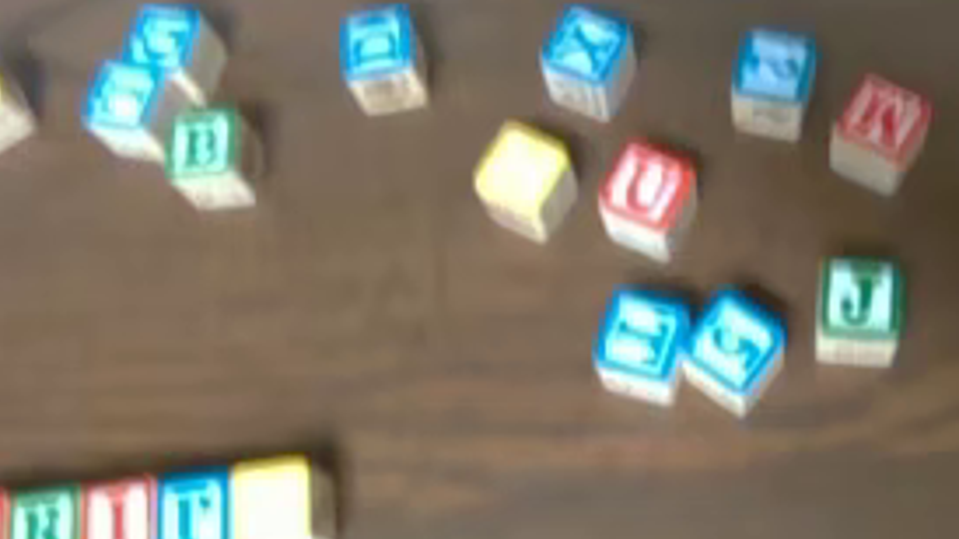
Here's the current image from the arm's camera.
The blue cube near (589,57) — how wide is it in reality, in cm? Leave out the unit.
3.9

please estimate depth for the blue cube near (589,57)
Give it in cm. Leave out the unit.
48.1

Estimate the distance between the camera and the green cube near (862,281). Give it in cm. Leave out the unit.
43.4

